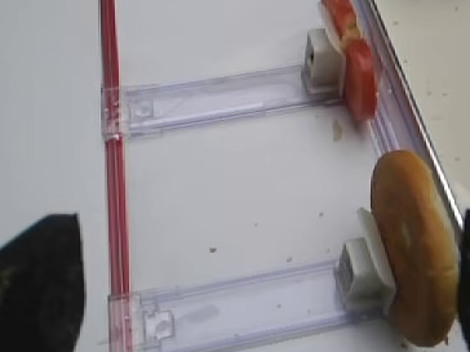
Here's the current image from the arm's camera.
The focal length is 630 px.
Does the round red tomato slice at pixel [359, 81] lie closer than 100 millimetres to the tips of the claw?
Nope.
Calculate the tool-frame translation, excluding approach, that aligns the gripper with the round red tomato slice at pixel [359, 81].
Right by 54 millimetres and down by 46 millimetres.
